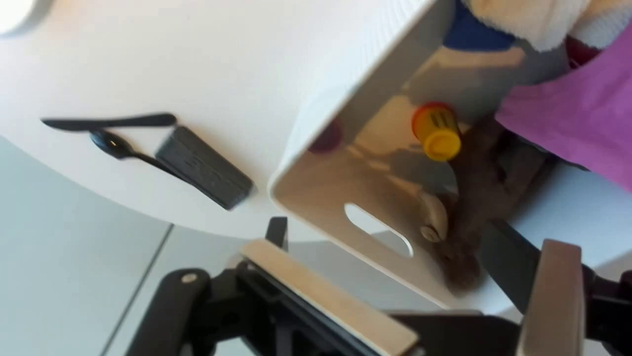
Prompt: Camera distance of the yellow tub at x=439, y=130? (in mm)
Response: 379

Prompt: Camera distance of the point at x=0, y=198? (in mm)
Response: 997

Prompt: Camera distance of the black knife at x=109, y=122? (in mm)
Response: 476

